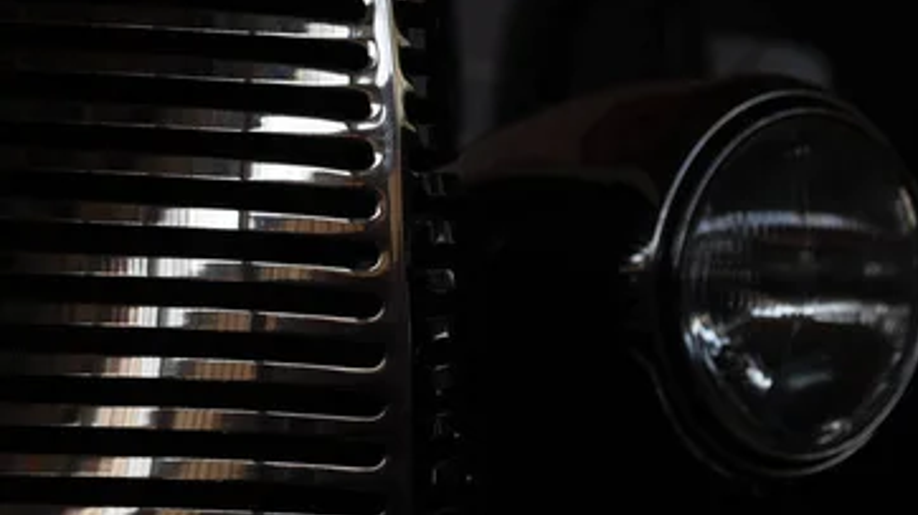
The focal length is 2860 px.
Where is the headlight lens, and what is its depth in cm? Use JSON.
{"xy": [802, 287], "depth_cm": 150.5}
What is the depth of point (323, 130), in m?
1.375
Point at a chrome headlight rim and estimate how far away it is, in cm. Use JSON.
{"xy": [670, 247], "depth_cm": 154.4}
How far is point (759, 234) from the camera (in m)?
1.516
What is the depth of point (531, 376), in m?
1.662
